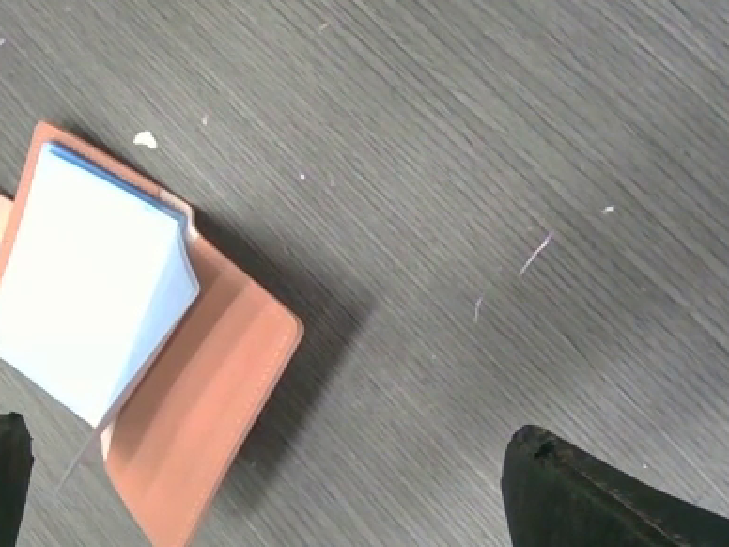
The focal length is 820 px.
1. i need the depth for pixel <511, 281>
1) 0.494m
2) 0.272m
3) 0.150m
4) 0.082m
2) 0.272m
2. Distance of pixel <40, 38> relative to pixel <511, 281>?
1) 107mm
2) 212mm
2) 212mm
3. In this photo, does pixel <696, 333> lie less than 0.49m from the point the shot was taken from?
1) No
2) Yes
2) Yes
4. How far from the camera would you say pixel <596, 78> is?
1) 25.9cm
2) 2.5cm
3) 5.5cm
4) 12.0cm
1) 25.9cm
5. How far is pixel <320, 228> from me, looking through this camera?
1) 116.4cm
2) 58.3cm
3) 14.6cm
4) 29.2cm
4) 29.2cm
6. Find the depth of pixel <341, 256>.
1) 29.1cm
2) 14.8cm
1) 29.1cm
